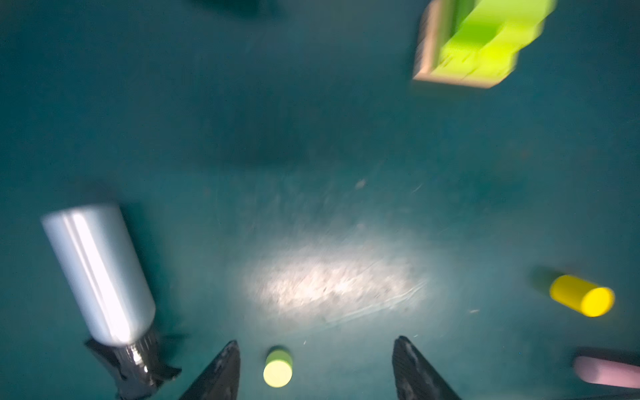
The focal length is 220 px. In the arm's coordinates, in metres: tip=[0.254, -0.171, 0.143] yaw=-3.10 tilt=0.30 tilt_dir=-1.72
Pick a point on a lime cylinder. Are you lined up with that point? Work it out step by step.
Lime cylinder: pixel (278, 368)
Going straight down, the gripper lands at: (306, 244)
Offset right in the image: about -0.031 m
Offset up in the image: about -0.120 m
Image right, in the arm's axes = (cos(yaw), sin(yaw)) = (cos(-3.10), sin(-3.10)) = (-0.999, -0.042)
Image up, in the arm's axes = (-sin(yaw), cos(yaw)) = (0.042, -0.999)
Move = offset right * image right + offset up * image up = -0.031 * (-0.999, -0.042) + (-0.120) * (0.042, -0.999) = (0.026, 0.121) m
Goal = tip + move = (0.254, -0.171) + (0.026, 0.121) = (0.280, -0.050) m
Distance to move = sqrt(0.026^2 + 0.121^2) = 0.124 m
Lined up (within 0.02 m)? 0.124 >= 0.02, so no
